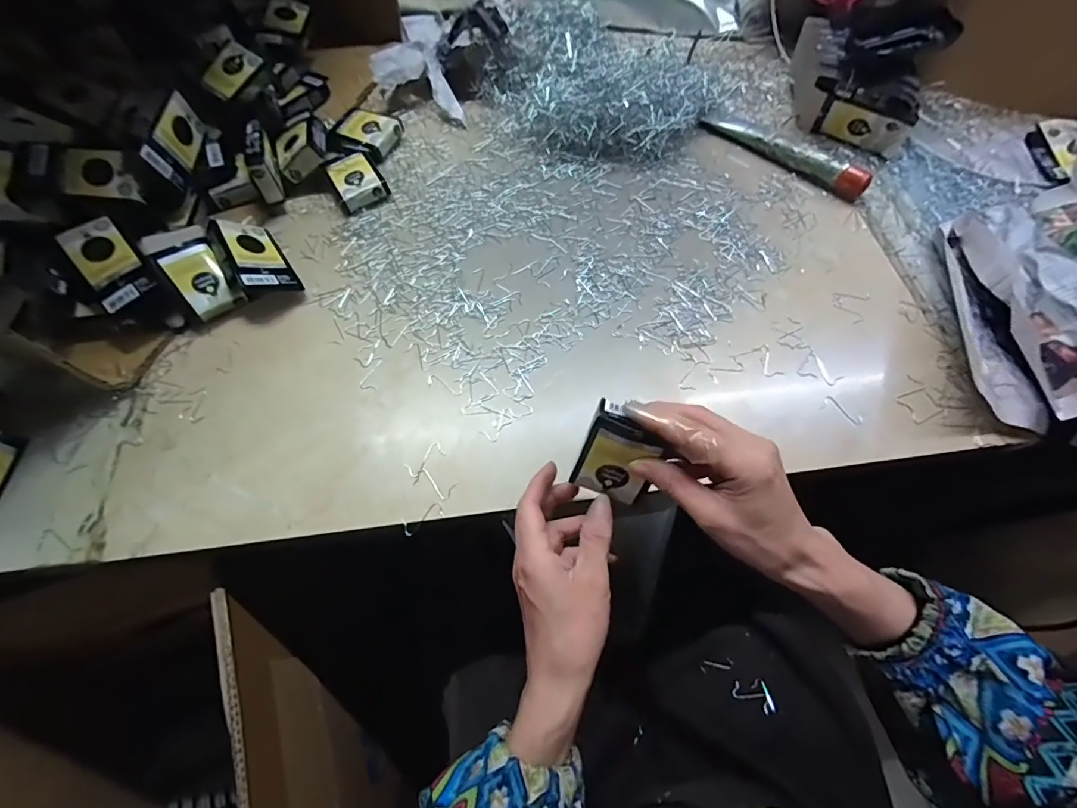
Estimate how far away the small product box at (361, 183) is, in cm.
54.4
